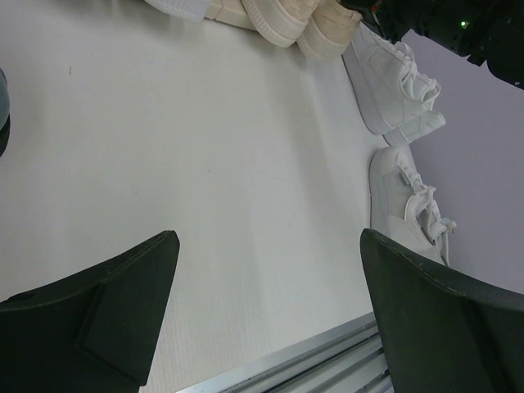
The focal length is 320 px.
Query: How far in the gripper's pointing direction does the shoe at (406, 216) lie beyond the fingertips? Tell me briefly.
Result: Still 22.6 cm.
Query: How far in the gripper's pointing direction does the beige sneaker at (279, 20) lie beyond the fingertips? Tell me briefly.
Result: Still 35.6 cm.
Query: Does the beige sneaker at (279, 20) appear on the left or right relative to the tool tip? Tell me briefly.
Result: Right, judging by the image.
